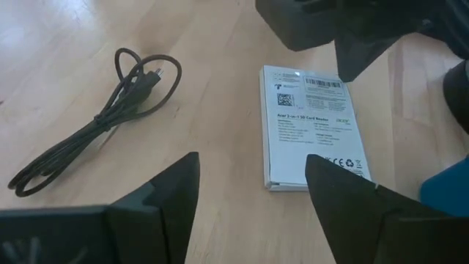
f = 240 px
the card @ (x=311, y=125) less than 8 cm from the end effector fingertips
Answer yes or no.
no

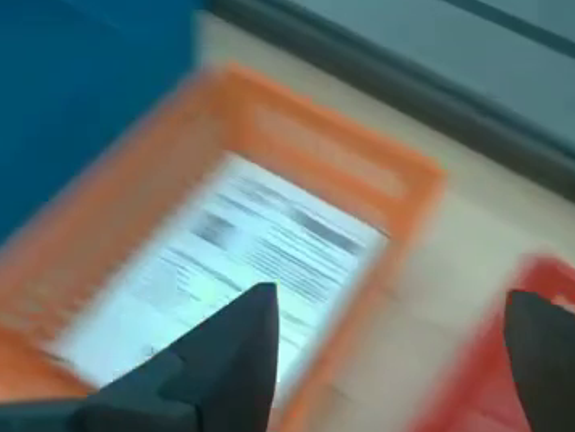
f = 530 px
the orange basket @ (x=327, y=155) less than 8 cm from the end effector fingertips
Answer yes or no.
no

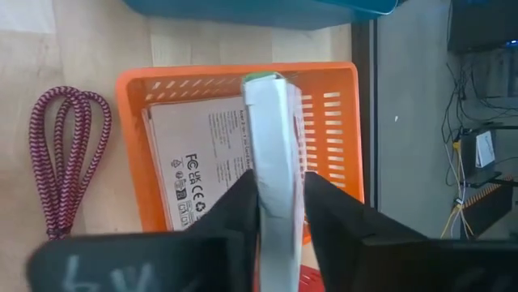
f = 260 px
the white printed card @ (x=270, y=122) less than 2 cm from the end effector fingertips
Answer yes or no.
no

